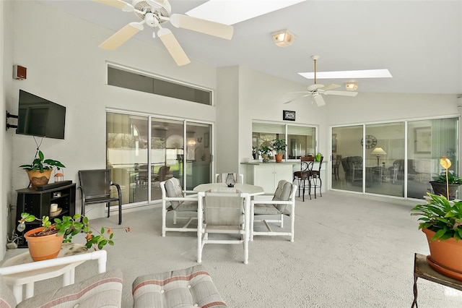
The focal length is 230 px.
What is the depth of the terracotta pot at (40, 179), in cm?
301.8
